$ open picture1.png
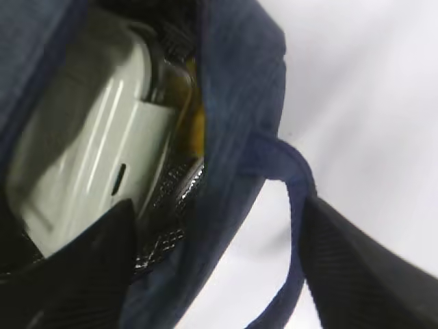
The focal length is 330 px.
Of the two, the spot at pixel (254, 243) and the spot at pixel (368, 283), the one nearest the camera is the spot at pixel (368, 283).
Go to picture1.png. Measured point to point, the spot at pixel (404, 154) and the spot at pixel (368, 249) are 22.7 cm apart.
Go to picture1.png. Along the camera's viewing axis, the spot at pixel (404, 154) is 28.0 cm out.
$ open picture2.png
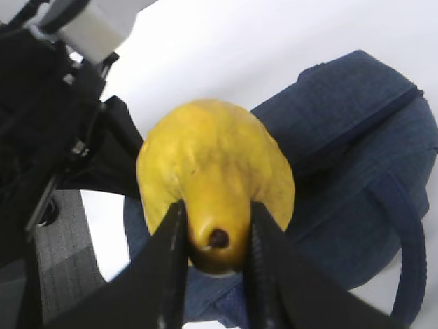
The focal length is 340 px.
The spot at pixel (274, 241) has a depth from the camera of 9.0 cm.
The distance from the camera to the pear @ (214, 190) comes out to 10.5 cm.
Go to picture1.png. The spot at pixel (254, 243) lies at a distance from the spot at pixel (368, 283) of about 21.9 cm.
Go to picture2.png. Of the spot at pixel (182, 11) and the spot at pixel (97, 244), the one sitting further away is the spot at pixel (182, 11).
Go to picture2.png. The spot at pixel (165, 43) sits 56.3 cm from the camera.
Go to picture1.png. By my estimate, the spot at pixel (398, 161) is 28.0 cm from the camera.
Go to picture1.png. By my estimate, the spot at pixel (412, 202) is 27.7 cm from the camera.
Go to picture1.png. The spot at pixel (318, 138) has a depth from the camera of 28.5 cm.
